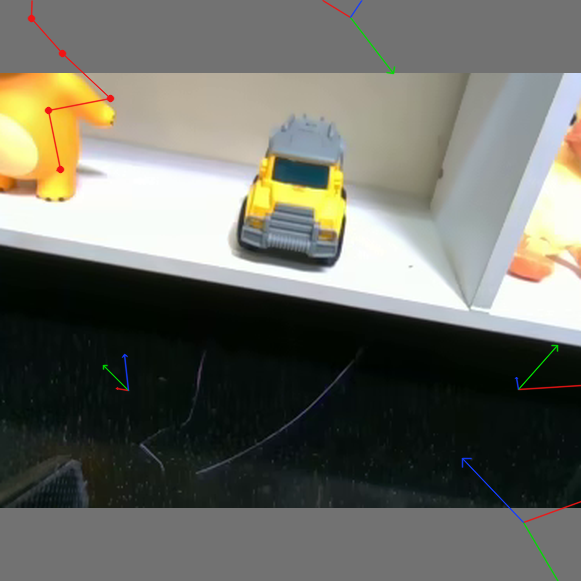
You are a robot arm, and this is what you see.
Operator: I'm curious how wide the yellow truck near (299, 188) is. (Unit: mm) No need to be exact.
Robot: approx. 53 mm
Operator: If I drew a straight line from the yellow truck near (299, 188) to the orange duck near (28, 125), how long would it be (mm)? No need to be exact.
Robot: approx. 167 mm
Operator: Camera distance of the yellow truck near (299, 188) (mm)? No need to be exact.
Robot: approx. 285 mm
